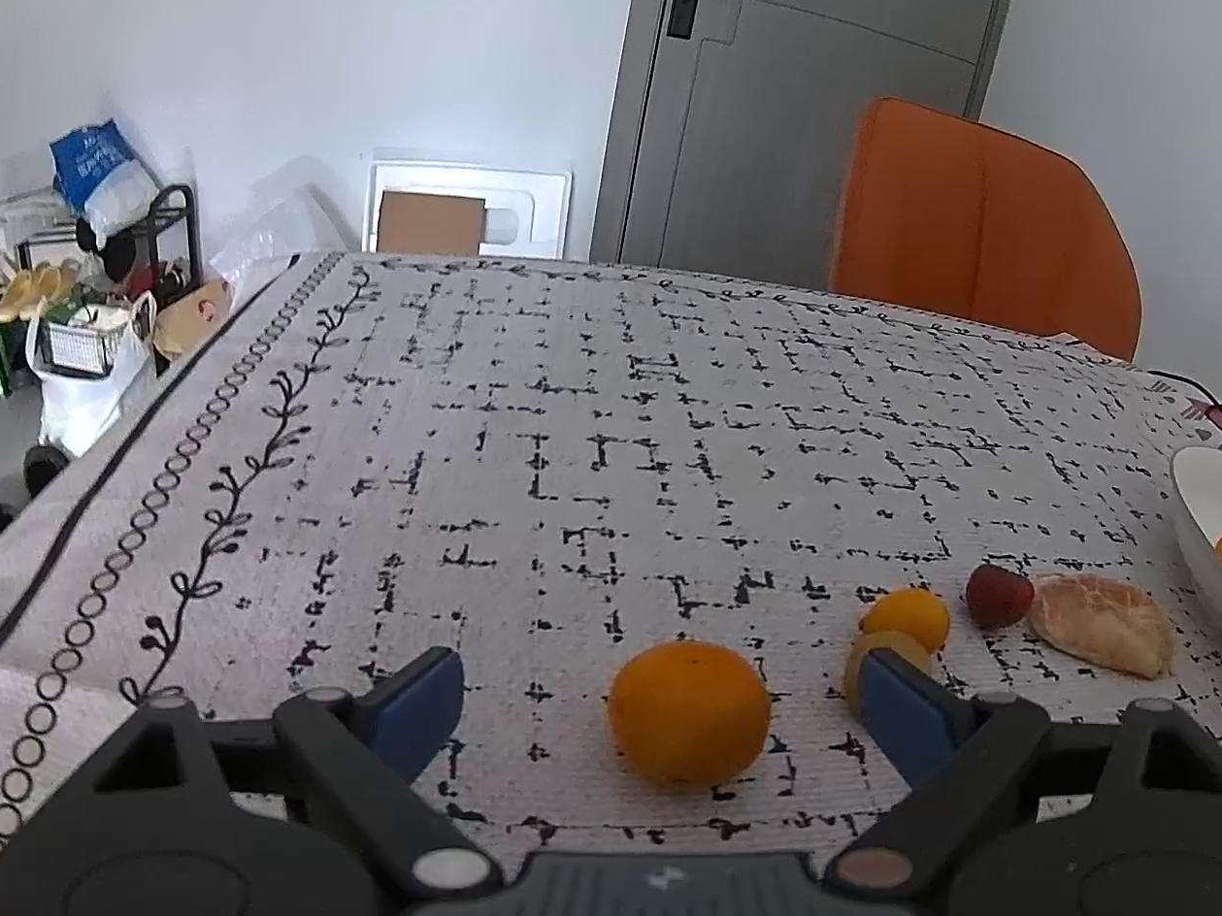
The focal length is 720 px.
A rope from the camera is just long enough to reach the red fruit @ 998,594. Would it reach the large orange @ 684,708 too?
yes
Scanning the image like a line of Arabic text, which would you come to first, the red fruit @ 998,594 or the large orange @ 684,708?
the red fruit
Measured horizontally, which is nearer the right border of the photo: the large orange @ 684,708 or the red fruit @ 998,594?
the red fruit
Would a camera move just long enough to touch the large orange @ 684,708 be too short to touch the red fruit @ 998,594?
yes
